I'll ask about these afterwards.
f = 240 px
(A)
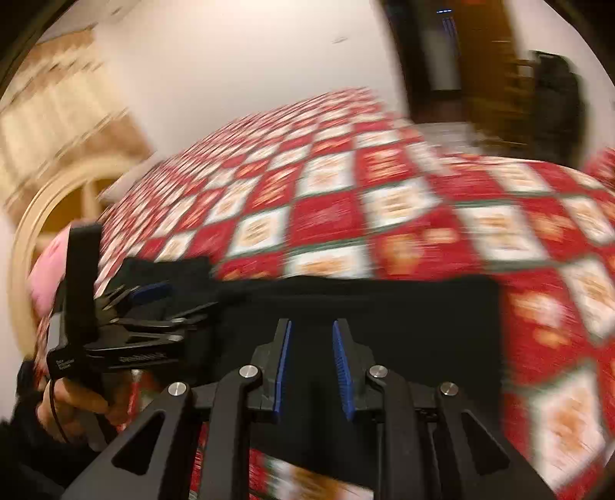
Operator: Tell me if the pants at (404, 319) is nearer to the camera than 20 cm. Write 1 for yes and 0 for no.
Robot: 1
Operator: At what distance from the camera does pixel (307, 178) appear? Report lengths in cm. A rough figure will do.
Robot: 38 cm
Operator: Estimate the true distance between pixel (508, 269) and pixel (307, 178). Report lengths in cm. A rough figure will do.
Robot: 33 cm
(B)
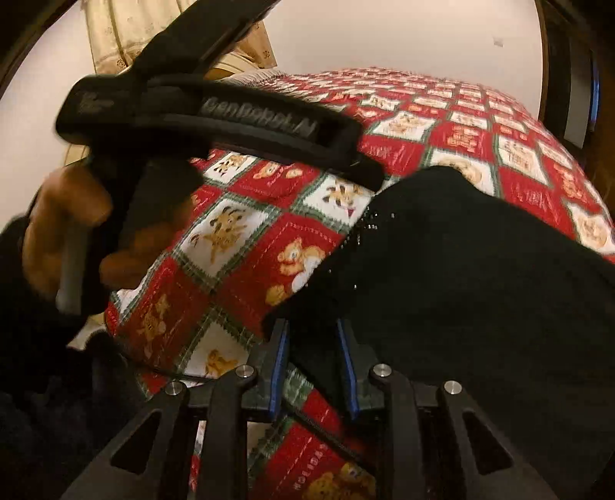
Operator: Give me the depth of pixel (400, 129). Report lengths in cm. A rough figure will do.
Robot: 29 cm
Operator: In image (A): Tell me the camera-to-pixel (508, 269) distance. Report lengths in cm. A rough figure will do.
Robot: 15 cm
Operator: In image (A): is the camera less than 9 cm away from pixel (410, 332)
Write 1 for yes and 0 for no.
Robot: 0
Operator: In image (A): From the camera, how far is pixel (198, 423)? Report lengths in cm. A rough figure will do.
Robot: 6 cm
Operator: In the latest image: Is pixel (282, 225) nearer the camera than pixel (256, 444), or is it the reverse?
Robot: pixel (256, 444)
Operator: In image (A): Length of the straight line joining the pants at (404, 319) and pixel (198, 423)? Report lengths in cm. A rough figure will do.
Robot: 14 cm
